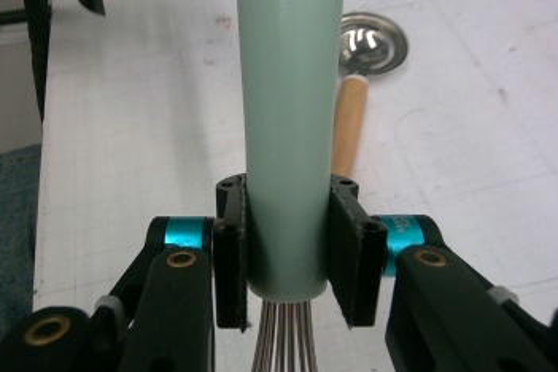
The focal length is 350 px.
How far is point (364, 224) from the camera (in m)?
0.074
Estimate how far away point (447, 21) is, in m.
0.325
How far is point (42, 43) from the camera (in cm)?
34.6
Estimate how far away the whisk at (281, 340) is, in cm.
9.5
